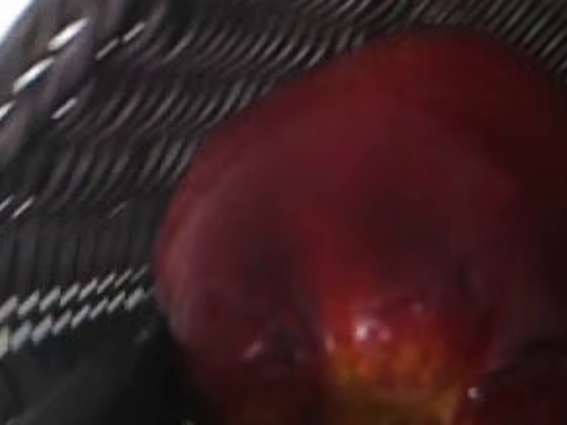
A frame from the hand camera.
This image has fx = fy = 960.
The camera's distance to the spot at x=367, y=94 comes out to 0.115 m.
The distance from the spot at x=433, y=225 to the spot at x=297, y=154 is 0.019 m.
The distance from the camera to the spot at x=491, y=180 is 0.106 m.
The spot at x=470, y=125 sits 0.111 m from the camera.
Seen from the camera, the spot at x=433, y=225 lies at a depth of 0.101 m.
The camera's distance to the spot at x=297, y=154 comes out to 0.110 m.
The spot at x=367, y=94 and the spot at x=525, y=266 are 0.029 m apart.
The spot at x=525, y=266 appears at a camera distance of 0.102 m.
